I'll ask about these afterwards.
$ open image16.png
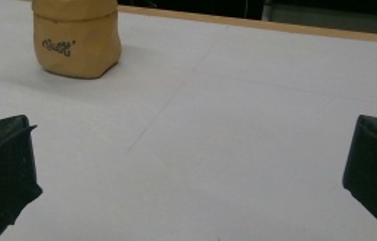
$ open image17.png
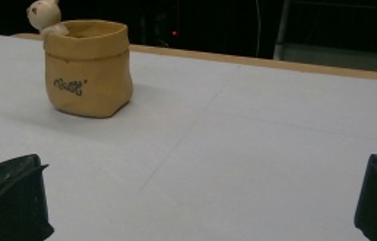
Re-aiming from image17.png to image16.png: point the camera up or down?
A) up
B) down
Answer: B) down
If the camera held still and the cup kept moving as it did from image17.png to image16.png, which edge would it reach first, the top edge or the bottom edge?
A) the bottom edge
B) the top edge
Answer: B) the top edge
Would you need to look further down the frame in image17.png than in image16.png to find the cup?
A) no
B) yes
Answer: B) yes
